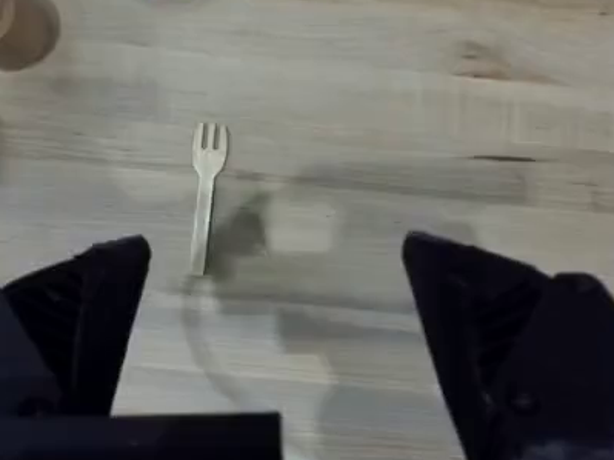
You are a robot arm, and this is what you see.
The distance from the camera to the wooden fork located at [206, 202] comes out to 406 millimetres.
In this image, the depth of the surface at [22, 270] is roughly 403 millimetres.
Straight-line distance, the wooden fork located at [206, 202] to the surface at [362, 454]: 218 millimetres.
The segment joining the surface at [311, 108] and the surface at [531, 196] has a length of 175 millimetres.
